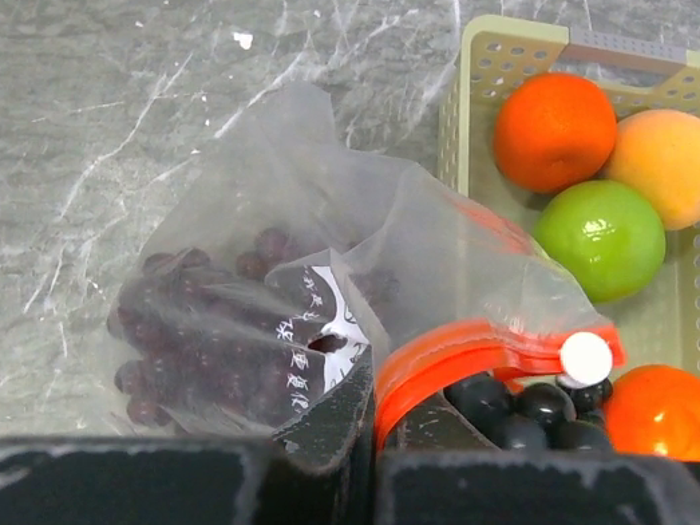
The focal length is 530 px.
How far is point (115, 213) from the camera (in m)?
0.312
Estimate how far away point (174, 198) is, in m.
0.321
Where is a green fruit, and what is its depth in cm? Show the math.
Pixel: (604, 239)
Edge pixels: (563, 191), (649, 282)
Apparent size = √((649 - 563)² + (282 - 191)²) = 125 px
Actual size ≈ 7.6 cm
Depth = focal length × actual size / apparent size = 530 × 7.6 / 125 = 32.2 cm
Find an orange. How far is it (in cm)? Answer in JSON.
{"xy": [664, 413], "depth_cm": 32.1}
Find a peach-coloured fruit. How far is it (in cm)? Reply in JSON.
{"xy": [671, 165], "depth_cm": 32.0}
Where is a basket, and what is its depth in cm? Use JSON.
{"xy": [590, 51], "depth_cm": 30.6}
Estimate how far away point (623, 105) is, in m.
0.353
